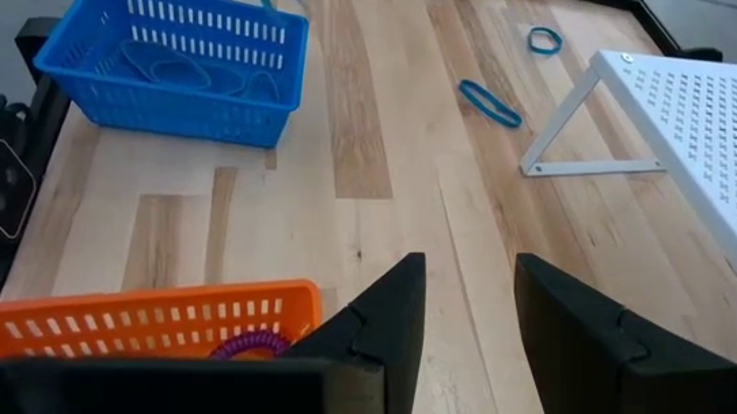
(1) If the gripper were to line up with the orange basket at <167, 322>, would it shift left or right?
Solution: left
(2) Give the fingertip-relative position of the blue basket at <246, 38>, gripper frame. Round it.
Solution: 17cm to the left; 5cm up; 30cm forward
(3) Lateral offset, tool tip to the purple coil? Round it.
Solution: 11cm to the left
(4) Distance from the jaw tips to the purple coil along the approach axis? Round it.
Solution: approximately 10cm
